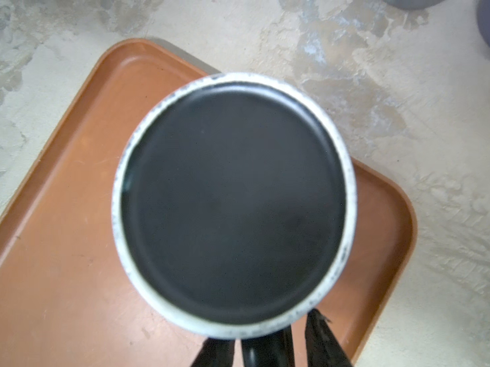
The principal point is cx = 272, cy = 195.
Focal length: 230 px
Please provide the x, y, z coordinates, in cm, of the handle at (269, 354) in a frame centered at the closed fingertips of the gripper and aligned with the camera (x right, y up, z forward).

[0.0, 0.3, -2.2]

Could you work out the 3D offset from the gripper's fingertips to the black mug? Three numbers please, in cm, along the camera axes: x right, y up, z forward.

[-1.1, 6.0, -1.7]

